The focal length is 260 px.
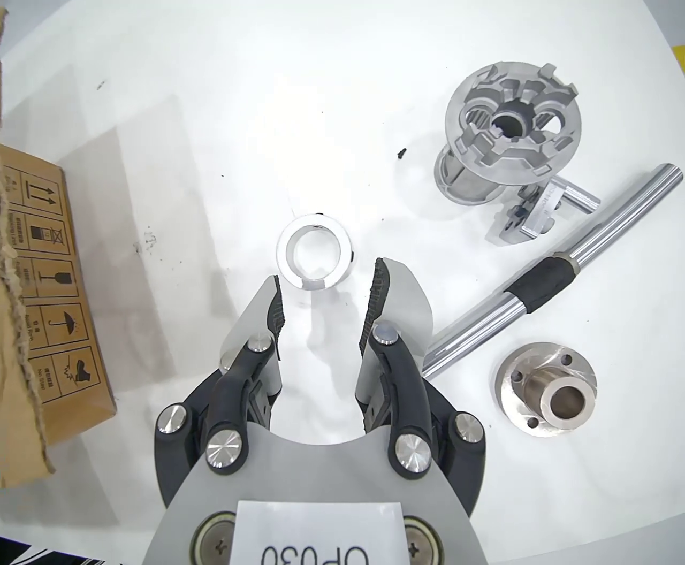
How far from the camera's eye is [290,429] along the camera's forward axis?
1.166ft

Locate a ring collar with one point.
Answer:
(315, 258)

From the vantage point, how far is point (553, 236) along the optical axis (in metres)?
0.324
